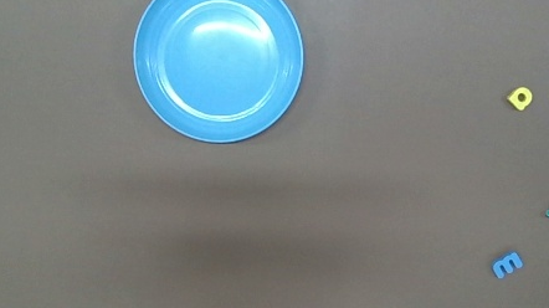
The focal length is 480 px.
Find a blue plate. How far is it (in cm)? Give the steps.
Location: (219, 49)
Opposite edges: (134, 56), (302, 56)
Apparent size = 302 - 134 = 168 px
True size ≈ 19.5 cm
Distance = focal length * true size / apparent size = 480 * 19.5 / 168 = 55.7 cm
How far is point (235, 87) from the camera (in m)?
0.580
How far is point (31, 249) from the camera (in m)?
0.615
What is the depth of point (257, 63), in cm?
57.7
